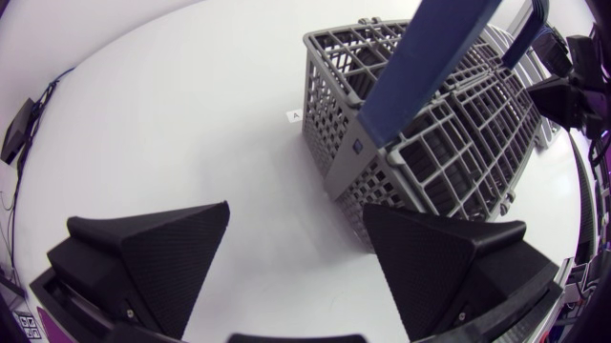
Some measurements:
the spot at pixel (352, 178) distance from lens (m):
0.13
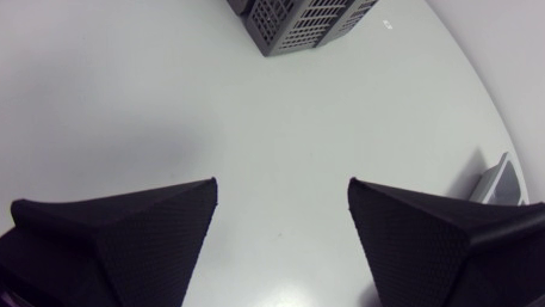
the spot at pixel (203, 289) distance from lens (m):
0.19
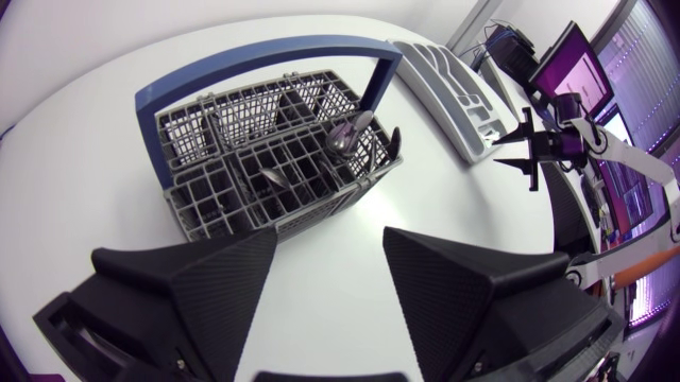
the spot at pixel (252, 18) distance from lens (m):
0.51
